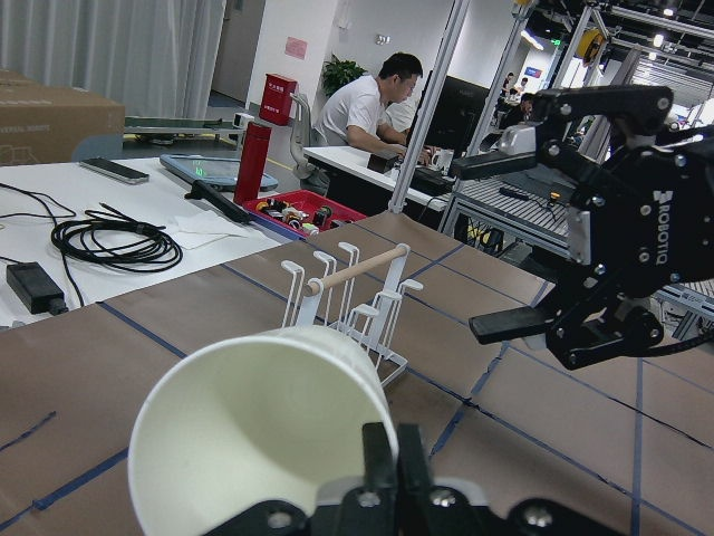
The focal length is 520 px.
The surface at (125,173) — depth? No need to be exact.
53 inches
Which is closer to the camera if you compare the surface at (531,326) and the surface at (193,292)?
The surface at (531,326)
Which of the surface at (335,456) and the surface at (81,489) is at the front, depth-wise?
The surface at (335,456)
What depth would a depth sensor at the camera report for the surface at (668,124)? No need to be exact.
10 inches
At what distance from the camera does the surface at (335,520) appear? No need to be exact.
4 inches
